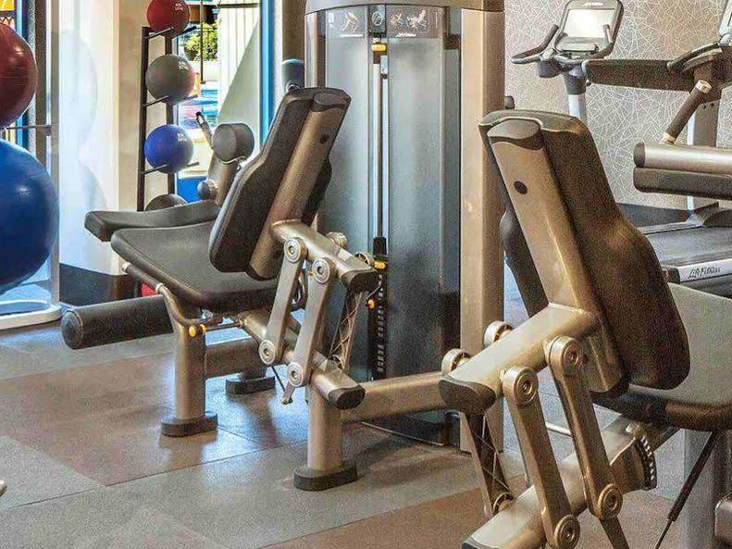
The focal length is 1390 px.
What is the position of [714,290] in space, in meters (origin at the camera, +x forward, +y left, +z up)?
(6.35, -1.50, -0.08)

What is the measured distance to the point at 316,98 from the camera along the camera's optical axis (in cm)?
349

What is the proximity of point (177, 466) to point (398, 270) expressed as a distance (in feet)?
2.74

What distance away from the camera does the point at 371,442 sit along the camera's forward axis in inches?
157

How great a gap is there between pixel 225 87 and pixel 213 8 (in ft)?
2.01

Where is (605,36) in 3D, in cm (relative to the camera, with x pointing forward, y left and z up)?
(810, -131, 132)

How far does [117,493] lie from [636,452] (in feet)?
4.93

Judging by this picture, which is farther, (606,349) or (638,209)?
(638,209)

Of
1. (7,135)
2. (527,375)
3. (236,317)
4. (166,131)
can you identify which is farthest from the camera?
(7,135)

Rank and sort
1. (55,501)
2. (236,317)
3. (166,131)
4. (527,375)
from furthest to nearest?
1. (166,131)
2. (236,317)
3. (55,501)
4. (527,375)

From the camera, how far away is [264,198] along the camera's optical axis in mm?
3550

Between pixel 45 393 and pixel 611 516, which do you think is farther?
pixel 45 393

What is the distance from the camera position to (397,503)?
11.2ft

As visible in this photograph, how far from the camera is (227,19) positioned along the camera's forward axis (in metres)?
10.3

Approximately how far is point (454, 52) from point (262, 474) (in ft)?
4.00

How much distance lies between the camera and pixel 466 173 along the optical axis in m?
3.75

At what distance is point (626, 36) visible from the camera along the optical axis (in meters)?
8.88

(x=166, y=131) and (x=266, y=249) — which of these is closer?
(x=266, y=249)

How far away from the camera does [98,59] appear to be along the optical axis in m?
5.99

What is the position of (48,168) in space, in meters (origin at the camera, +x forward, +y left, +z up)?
(6.55, 1.52, 0.51)

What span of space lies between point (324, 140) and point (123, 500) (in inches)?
40.5

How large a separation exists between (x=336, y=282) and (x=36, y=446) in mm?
1021

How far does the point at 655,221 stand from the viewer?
877cm
